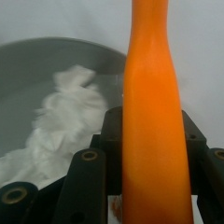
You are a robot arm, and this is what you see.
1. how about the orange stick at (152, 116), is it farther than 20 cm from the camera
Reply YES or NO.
NO
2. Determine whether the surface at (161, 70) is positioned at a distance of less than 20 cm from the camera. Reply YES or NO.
YES
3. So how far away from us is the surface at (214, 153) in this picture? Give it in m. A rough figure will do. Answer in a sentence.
The camera is separated from the surface at (214, 153) by 0.07 m.
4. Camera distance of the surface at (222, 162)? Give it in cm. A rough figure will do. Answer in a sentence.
The range from the camera to the surface at (222, 162) is 7 cm.
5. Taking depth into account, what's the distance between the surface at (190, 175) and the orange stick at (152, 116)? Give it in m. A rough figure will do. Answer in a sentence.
The orange stick at (152, 116) lies at a distance from the surface at (190, 175) of about 0.03 m.
